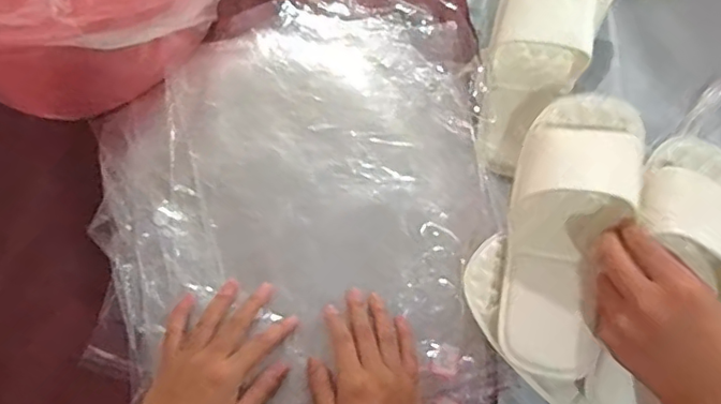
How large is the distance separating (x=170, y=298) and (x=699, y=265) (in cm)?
45.1

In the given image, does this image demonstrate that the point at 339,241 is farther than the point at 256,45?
No

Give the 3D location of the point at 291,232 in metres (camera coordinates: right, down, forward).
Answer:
(-0.063, 0.028, 0.554)

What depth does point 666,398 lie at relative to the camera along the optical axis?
0.404m

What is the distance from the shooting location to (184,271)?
532mm

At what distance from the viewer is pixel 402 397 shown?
0.479 metres

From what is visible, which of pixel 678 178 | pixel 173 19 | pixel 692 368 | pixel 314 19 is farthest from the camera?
pixel 314 19

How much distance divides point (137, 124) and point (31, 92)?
0.092m

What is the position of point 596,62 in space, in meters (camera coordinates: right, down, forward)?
(0.254, -0.150, 0.634)

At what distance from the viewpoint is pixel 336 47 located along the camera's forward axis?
62.7 cm

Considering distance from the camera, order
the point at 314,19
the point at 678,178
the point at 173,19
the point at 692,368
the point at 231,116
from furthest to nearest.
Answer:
the point at 314,19 > the point at 231,116 > the point at 173,19 > the point at 678,178 > the point at 692,368

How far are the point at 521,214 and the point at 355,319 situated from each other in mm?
170

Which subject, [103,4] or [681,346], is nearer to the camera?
[681,346]

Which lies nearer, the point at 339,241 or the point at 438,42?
the point at 339,241

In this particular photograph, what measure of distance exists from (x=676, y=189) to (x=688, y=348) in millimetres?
141

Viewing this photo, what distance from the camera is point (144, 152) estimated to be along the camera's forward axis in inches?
22.58

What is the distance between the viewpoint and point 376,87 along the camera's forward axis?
2.000ft

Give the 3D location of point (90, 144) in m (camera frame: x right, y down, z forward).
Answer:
(-0.256, -0.055, 0.583)

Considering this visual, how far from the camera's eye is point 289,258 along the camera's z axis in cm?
54.7

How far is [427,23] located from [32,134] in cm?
40.3

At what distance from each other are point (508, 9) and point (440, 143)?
0.496 feet

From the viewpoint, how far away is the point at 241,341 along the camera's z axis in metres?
0.495

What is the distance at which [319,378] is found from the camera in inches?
19.21
